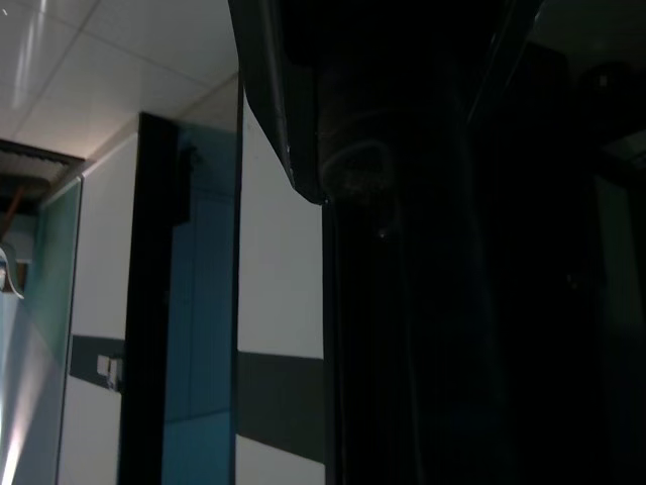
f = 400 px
Prompt: Is the surface at (243, 308) nearer than 200 cm to the camera or not? Yes or no?
Response: Yes

Prompt: Camera distance of the surface at (312, 105)? I need it in cm. Tell me briefly.
Response: The camera is 6.2 cm from the surface at (312, 105).

Prompt: Which one is less deep in the scene, the surface at (239, 357) or the surface at (306, 129)? Tell me briefly.
Response: The nearer one is the surface at (306, 129).

Prompt: the camera and the surface at (485, 90) more than 15 cm apart? Yes or no?
Response: No

Prompt: The surface at (278, 126) is how far from the camera? I need it in cm. Tell me briefly.
Response: 6.6 cm.

